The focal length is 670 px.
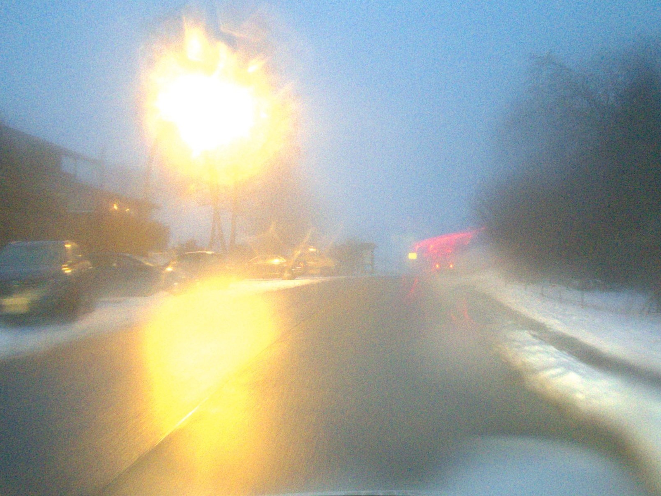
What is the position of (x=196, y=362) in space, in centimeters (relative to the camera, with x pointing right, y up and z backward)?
(-182, -147, -912)

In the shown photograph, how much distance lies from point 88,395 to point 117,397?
282 mm

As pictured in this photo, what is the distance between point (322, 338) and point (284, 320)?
2969 mm

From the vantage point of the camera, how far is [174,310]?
16.2 meters

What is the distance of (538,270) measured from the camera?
31.0 metres

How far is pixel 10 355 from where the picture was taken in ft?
30.1

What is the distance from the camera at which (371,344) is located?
35.4 ft

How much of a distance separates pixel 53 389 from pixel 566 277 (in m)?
27.5

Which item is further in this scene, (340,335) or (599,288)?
(599,288)

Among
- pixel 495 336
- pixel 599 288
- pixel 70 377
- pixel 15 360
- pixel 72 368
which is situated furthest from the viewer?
pixel 599 288

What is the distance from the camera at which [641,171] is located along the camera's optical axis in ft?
74.7

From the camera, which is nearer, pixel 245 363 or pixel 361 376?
pixel 361 376

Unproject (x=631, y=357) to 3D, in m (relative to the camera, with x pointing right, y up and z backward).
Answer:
(4.07, -1.41, -8.83)

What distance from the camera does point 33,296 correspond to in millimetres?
12891

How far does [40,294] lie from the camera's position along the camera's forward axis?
13.0m

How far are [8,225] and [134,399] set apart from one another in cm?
1515

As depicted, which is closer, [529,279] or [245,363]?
[245,363]

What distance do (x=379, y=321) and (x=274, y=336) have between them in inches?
135

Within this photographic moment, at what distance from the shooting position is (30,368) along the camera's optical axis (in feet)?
28.8

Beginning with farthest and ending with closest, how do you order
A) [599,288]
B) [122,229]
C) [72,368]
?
[599,288]
[122,229]
[72,368]

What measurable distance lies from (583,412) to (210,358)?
5232 millimetres

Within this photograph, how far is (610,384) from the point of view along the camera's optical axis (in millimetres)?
6611

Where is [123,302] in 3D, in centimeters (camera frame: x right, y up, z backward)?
(-555, -141, -1823)
